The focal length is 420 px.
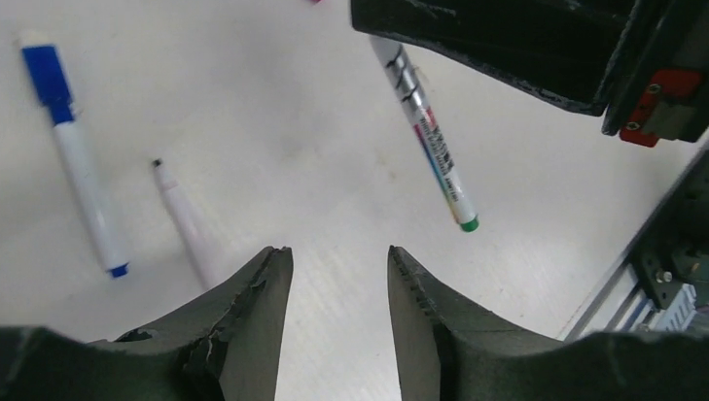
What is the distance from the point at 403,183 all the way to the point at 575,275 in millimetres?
185

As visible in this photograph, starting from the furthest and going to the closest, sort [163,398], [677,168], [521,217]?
[677,168]
[521,217]
[163,398]

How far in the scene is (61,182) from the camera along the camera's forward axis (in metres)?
0.183

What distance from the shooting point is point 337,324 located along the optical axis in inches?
9.61

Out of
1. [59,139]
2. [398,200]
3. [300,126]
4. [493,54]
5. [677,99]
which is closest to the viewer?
[677,99]

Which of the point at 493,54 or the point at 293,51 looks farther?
the point at 293,51

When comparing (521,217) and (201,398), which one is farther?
(521,217)

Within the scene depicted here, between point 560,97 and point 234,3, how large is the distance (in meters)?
0.183

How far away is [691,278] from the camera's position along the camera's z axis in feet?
1.359

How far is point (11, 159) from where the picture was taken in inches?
6.84

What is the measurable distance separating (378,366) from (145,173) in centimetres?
17.2

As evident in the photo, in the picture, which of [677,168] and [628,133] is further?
[677,168]

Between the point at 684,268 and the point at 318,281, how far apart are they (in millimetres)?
383

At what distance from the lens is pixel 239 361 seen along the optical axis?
0.275 feet

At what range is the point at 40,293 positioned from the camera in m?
0.176

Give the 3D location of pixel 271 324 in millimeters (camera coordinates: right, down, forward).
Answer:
(-24, 36, 123)

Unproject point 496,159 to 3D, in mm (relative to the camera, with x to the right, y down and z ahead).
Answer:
(104, -30, 313)

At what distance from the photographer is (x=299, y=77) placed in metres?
0.241

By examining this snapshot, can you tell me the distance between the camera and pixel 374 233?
0.259 metres

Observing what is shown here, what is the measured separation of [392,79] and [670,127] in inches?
3.48

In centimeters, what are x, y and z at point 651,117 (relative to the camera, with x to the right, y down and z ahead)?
(6.3, -1.7, 9.1)

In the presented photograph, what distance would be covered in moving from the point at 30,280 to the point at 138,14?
0.132 metres

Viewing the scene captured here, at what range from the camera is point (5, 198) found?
172 millimetres
